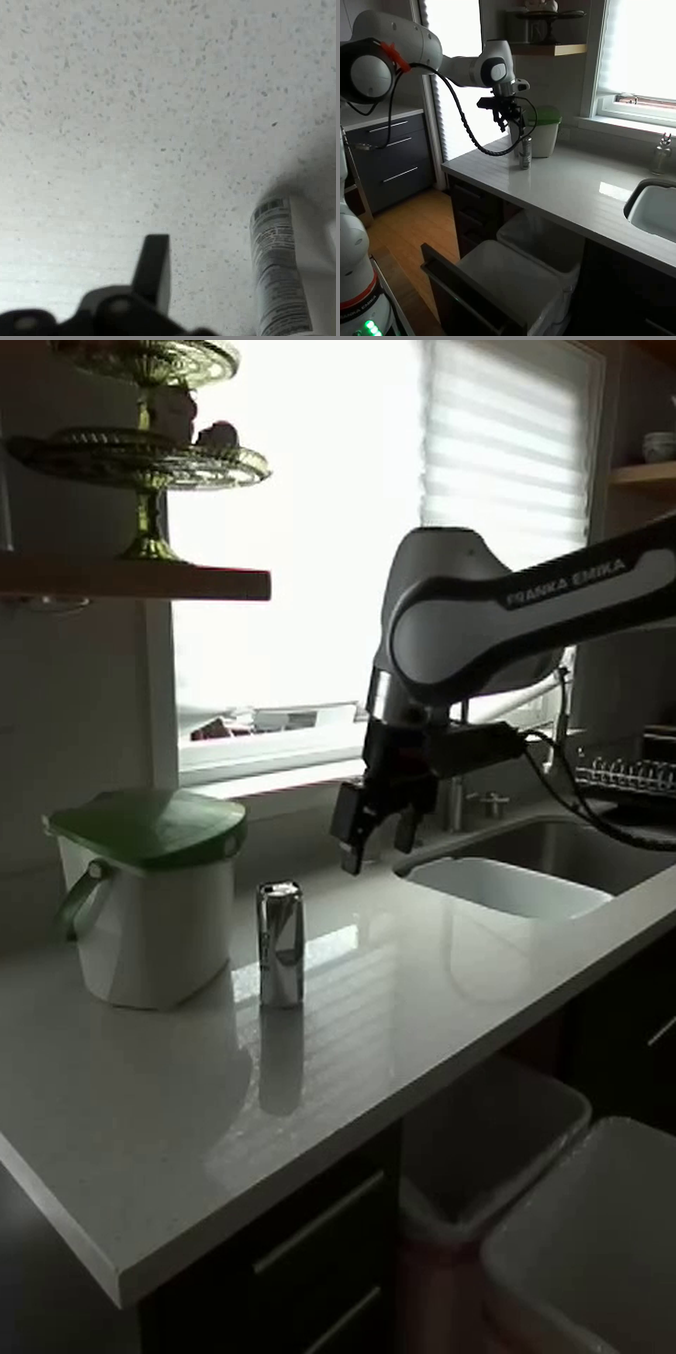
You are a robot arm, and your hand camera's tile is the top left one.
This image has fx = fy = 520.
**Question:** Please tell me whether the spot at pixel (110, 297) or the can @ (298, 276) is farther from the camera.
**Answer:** the can @ (298, 276)

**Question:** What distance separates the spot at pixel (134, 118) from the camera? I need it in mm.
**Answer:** around 369 mm

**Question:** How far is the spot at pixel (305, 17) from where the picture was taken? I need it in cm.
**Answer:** around 32.6 cm

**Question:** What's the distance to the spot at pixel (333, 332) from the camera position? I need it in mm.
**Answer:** around 268 mm

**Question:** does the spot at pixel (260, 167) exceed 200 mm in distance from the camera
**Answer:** yep

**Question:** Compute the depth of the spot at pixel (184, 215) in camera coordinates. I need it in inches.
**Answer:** around 15.9 in

